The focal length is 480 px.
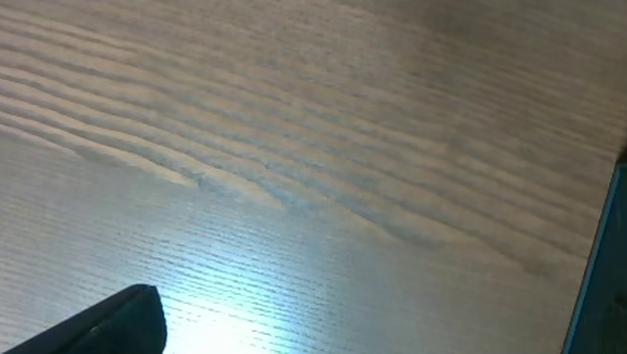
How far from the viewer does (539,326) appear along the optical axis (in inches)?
12.12

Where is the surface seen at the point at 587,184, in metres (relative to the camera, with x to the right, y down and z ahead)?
(0.184, 0.006, 0.302)

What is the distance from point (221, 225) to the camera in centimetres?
32.3

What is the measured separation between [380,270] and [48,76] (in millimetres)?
249

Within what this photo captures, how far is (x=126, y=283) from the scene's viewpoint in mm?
329

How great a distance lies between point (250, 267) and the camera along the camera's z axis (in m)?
0.322

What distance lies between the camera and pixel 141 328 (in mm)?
95

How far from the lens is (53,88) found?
32.9 cm

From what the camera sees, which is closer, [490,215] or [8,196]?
[490,215]

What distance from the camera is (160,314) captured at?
104 mm

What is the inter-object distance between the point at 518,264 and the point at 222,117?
217 millimetres

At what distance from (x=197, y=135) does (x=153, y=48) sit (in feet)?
0.211

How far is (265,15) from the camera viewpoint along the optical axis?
1.041 feet

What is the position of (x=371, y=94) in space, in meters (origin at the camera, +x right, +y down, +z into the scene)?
(0.039, -0.055, 0.313)

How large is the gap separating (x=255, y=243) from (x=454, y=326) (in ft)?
0.462

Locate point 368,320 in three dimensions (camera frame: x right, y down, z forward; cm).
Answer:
(3.7, 9.3, 31.7)

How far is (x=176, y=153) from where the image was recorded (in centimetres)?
32.4

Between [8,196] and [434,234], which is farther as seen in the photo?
[8,196]

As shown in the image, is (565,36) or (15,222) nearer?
(565,36)

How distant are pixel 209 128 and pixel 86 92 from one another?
0.082 metres

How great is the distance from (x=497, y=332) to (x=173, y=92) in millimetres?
264
